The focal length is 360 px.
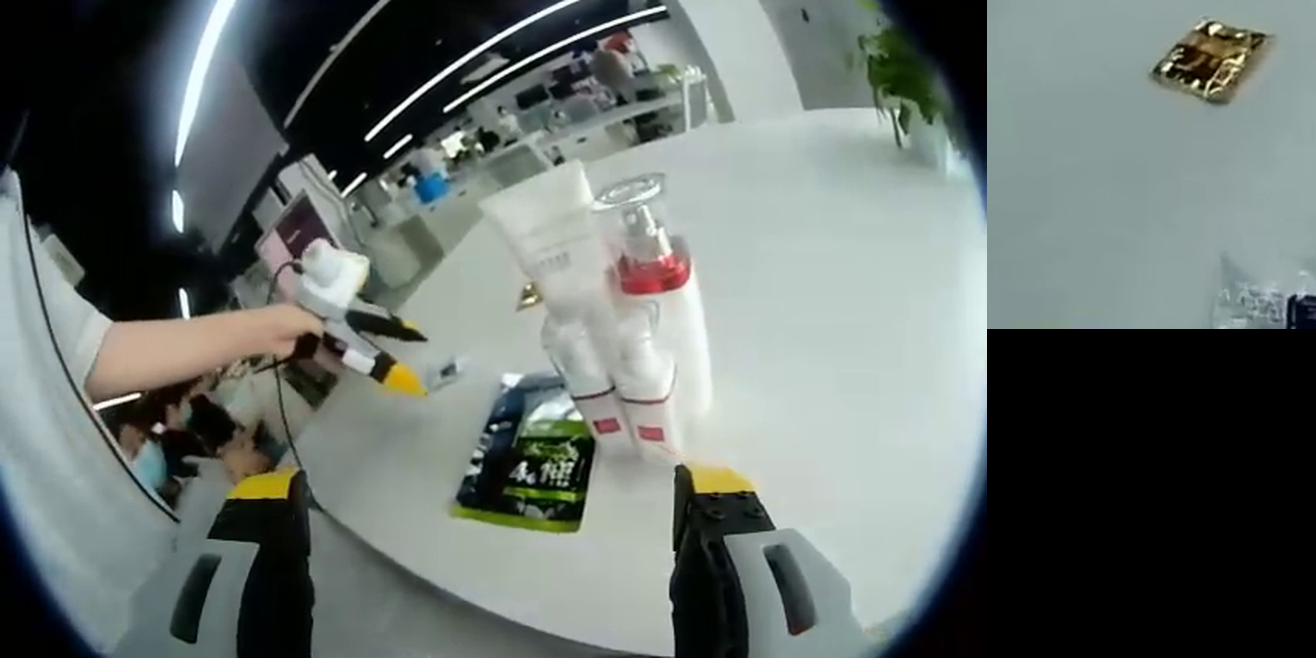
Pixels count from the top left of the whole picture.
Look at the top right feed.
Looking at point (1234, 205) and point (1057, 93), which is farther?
point (1057, 93)

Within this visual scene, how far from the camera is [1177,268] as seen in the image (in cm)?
17.0

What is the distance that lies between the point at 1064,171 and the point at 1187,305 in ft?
0.389

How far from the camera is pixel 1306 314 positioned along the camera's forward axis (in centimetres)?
13.3

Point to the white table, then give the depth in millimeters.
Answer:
(1008, 117), 293 millimeters

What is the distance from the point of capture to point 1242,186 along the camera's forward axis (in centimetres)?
17.7

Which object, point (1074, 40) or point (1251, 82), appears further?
point (1074, 40)

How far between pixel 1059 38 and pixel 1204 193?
0.227 metres

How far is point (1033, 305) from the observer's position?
0.196m

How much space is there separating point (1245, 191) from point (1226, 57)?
9.7 centimetres

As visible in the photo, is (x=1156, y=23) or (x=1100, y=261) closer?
(x=1100, y=261)

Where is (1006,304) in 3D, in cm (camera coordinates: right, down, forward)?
(-10.0, 8.1, 20.5)

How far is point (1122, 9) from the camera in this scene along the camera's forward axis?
12.14 inches

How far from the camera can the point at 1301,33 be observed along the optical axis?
8.50 inches

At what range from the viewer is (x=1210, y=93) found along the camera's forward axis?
0.703 ft

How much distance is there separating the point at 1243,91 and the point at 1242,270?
0.106 meters

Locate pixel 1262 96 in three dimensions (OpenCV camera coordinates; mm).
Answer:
(63, -40, 200)

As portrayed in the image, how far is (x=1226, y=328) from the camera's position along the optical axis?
14.7 cm
